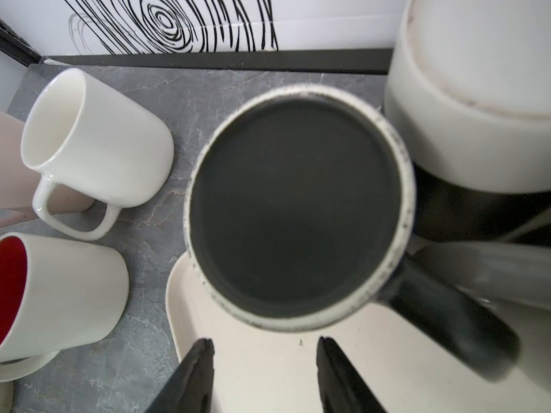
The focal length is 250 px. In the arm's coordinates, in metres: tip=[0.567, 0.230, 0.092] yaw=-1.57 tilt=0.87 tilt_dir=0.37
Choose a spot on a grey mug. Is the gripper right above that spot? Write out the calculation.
Grey mug: pixel (547, 273)
Going straight down, the gripper lands at: (306, 328)
Offset right in the picture ≈ 0.083 m
Offset up in the picture ≈ 0.023 m
Picture right, in the arm's axes = (cos(yaw), sin(yaw)) = (cos(-1.57), sin(-1.57)) = (0.001, -1.000)
Picture up, in the arm's axes = (-sin(yaw), cos(yaw)) = (1.000, 0.001)
Move = offset right · picture right + offset up · picture up = 0.083 · (0.001, -1.000) + 0.023 · (1.000, 0.001) = (0.023, -0.083) m
Goal = tip + move = (0.567, 0.230) + (0.023, -0.083) = (0.590, 0.147) m
Length of the move = √(0.023² + (-0.083)²) = 0.086 m
Lined up (within 0.02 m)? 0.086 ≥ 0.02, so no
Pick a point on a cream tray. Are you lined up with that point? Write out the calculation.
Cream tray: pixel (263, 376)
Going straight down, the gripper lands at: (306, 328)
Offset right in the picture ≈ -0.031 m
Offset up in the picture ≈ -0.028 m
Picture right, in the arm's axes = (cos(yaw), sin(yaw)) = (cos(-1.57), sin(-1.57)) = (0.001, -1.000)
Picture up, in the arm's axes = (-sin(yaw), cos(yaw)) = (1.000, 0.001)
Move = offset right · picture right + offset up · picture up = -0.031 · (0.001, -1.000) + (-0.028) · (1.000, 0.001) = (-0.028, 0.031) m
Goal = tip + move = (0.567, 0.230) + (-0.028, 0.031) = (0.539, 0.261) m
Length of the move = √((-0.028)² + 0.031²) = 0.042 m
Lined up (within 0.02 m)? 0.042 ≥ 0.02, so no
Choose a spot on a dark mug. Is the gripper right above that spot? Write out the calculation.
Dark mug: pixel (298, 209)
Going straight down, the gripper lands at: (306, 328)
Offset right in the picture ≈ 0.023 m (as if seen from straight overhead; perspective puts the point's pixel left of the landing spot)
Offset up in the picture ≈ 0.043 m
Picture right, in the arm's axes = (cos(yaw), sin(yaw)) = (cos(-1.57), sin(-1.57)) = (0.001, -1.000)
Picture up, in the arm's axes = (-sin(yaw), cos(yaw)) = (1.000, 0.001)
Move = offset right · picture right + offset up · picture up = 0.023 · (0.001, -1.000) + 0.043 · (1.000, 0.001) = (0.043, -0.023) m
Goal = tip + move = (0.567, 0.230) + (0.043, -0.023) = (0.610, 0.207) m
Length of the move = √(0.043² + (-0.023)²) = 0.049 m
Lined up (within 0.02 m)? 0.049 ≥ 0.02, so no
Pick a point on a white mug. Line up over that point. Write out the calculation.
White mug: pixel (505, 87)
Going straight down, the gripper lands at: (306, 328)
Offset right in the picture ≈ 0.077 m
Offset up in the picture ≈ 0.062 m
Picture right, in the arm's axes = (cos(yaw), sin(yaw)) = (cos(-1.57), sin(-1.57)) = (0.001, -1.000)
Picture up, in the arm's axes = (-sin(yaw), cos(yaw)) = (1.000, 0.001)
Move = offset right · picture right + offset up · picture up = 0.077 · (0.001, -1.000) + 0.062 · (1.000, 0.001) = (0.062, -0.077) m
Goal = tip + move = (0.567, 0.230) + (0.062, -0.077) = (0.629, 0.153) m
Length of the move = √(0.062² + (-0.077)²) = 0.099 m
Already lined up (within 0.02 m)? 0.099 ≥ 0.02, so no
